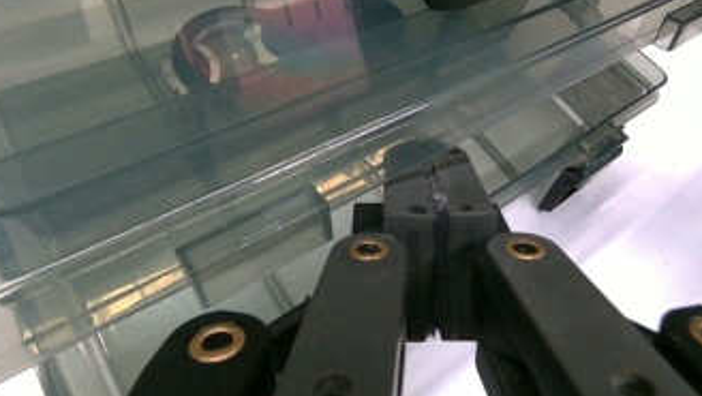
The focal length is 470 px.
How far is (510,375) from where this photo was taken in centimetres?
7.0

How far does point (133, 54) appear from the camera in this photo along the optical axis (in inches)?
6.83

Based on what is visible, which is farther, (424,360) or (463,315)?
(424,360)

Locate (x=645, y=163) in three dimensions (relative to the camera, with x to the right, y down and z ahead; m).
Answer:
(0.126, -0.015, 0.188)

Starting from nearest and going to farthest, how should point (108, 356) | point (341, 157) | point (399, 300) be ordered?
point (399, 300), point (341, 157), point (108, 356)

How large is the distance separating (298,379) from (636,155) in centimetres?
19.3

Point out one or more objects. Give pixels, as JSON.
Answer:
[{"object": "hinged clear lid", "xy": [290, 95]}]

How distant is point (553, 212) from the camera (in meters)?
0.169

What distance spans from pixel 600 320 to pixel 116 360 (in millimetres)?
117

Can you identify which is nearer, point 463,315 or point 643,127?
point 463,315

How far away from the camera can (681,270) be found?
16.5cm

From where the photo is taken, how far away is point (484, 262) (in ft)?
0.240

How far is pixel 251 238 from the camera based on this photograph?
0.271 feet

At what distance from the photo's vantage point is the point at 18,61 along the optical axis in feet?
0.504

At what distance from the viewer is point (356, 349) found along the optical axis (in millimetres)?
55

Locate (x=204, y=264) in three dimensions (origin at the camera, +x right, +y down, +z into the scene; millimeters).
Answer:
(-24, 11, 80)

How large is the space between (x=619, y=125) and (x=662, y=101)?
88 mm

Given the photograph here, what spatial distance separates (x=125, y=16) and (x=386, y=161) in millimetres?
127
